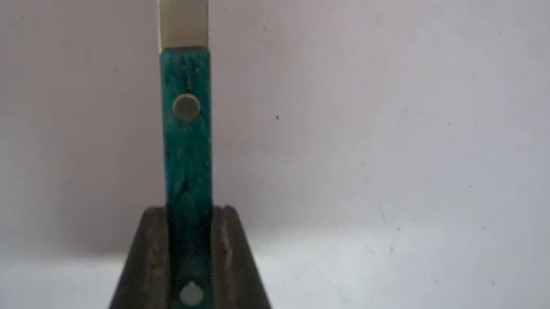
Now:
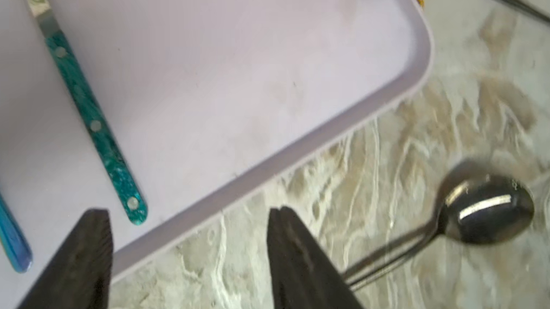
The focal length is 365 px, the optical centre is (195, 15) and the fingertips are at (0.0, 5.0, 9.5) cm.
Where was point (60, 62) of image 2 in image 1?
[174, 124]
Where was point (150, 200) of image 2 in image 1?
out of view
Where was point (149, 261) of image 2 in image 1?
out of view
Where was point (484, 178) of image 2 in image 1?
out of view
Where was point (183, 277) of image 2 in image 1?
out of view
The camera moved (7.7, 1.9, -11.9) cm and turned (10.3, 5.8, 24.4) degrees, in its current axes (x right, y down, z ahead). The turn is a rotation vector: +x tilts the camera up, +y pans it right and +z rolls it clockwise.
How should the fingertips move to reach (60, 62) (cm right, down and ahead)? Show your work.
In image 1: (174, 124)
Lens distortion: small
Corrected for the turn = (174, 124) rotated by (-10.3, -5.8, -24.4) degrees = (200, 206)
Disparity in y = 206 − 62 = 144 px
Pixels from centre = 206 − 15 = 191 px
Depth = (focal length × move down − pixels from centre × move ahead) / disparity = (365 × 1.9 − 191 × (-11.9)) / 144 = (693.5 − (-2272.9)) / 144 = 2966.4 / 144 = 20.6 cm
Right of the camera ≈ -7.6 cm
Down from the camera ≈ 2.5 cm
From the fingertips = (right, down, depth) − fingertips = (-7.6, 2.5, 20.6) − (0.0, 5.0, 9.5) = (-7.6, -2.5, 11.1) cm
Between the fingers? no
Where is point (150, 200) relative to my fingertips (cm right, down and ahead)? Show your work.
In image 1: out of view, so can't triangulate
Estimated depth ≈ 21.5 cm
Right of the camera ≈ -2.6 cm
Down from the camera ≈ 10.2 cm
From the fingertips = (right, down, depth) − fingertips = (-2.6, 10.2, 21.5) − (0.0, 5.0, 9.5) = (-2.6, 5.2, 12.0) cm
Between the fingers? no
